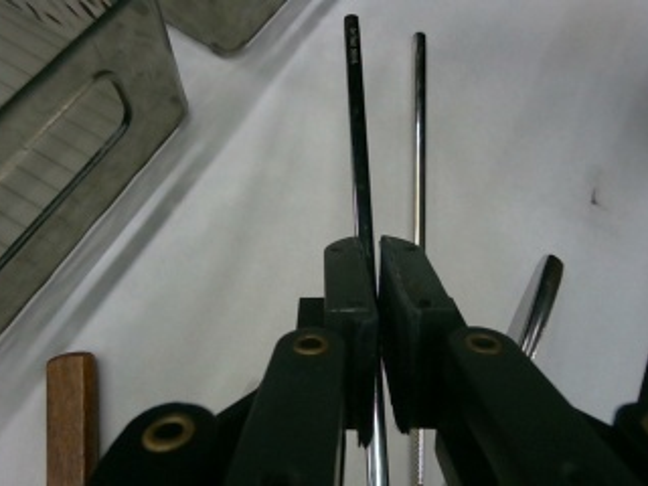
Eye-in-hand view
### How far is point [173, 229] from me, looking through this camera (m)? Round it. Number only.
0.20

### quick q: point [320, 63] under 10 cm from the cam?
no

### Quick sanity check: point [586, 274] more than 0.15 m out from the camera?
yes

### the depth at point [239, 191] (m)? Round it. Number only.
0.20

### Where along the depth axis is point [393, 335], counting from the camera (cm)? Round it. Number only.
8

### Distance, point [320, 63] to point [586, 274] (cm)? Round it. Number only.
17

